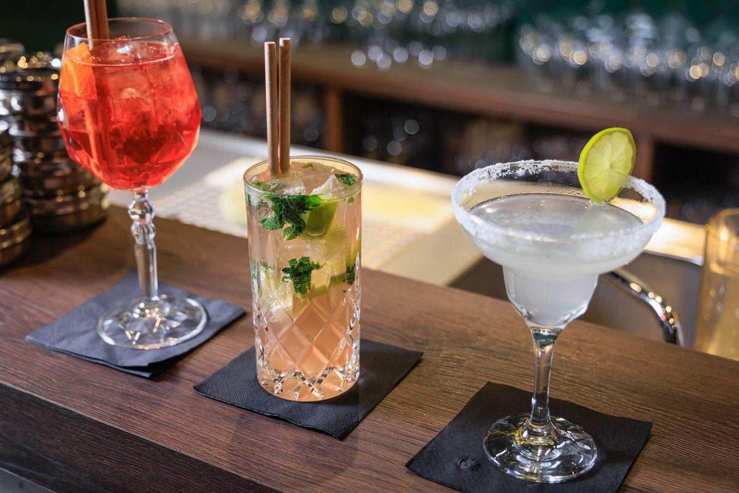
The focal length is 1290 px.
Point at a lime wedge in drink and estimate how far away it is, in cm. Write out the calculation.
Position in the image: (606, 163)
Edges: (591, 199), (621, 129)
Apparent span = √((621 − 591)² + (199 − 129)²) = 76 px
Physical span ≈ 4.3 cm
Depth = focal length × physical span / apparent span = 1290 × 4.3 / 76 = 73.0 cm
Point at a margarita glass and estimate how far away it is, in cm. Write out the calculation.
Position in the image: (549, 283)
Edges: (540, 480), (555, 161)
Apparent span = √((555 − 540)² + (480 − 161)²) = 319 px
Physical span ≈ 18.0 cm
Depth = focal length × physical span / apparent span = 1290 × 18.0 / 319 = 72.8 cm
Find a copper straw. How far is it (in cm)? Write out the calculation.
Position in the image: (284, 104)
Edges: (284, 37), (284, 172)
Apparent span = 172 − 37 = 135 px
Physical span ≈ 7.8 cm
Depth = focal length × physical span / apparent span = 1290 × 7.8 / 135 = 74.5 cm
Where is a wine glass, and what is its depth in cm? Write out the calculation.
Position in the image: (132, 153)
Edges: (117, 20), (154, 348)
Apparent span = √((154 − 117)² + (348 − 20)²) = 330 px
Physical span ≈ 21.5 cm
Depth = focal length × physical span / apparent span = 1290 × 21.5 / 330 = 84.0 cm
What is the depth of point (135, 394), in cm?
79.9
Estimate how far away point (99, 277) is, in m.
0.958
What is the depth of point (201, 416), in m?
0.774
